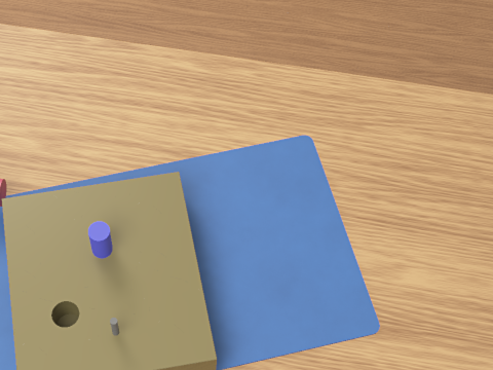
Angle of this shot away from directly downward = 29 deg
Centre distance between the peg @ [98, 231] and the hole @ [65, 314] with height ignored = 3 inches
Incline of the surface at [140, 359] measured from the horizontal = 0 deg
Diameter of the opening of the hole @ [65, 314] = 1 inch
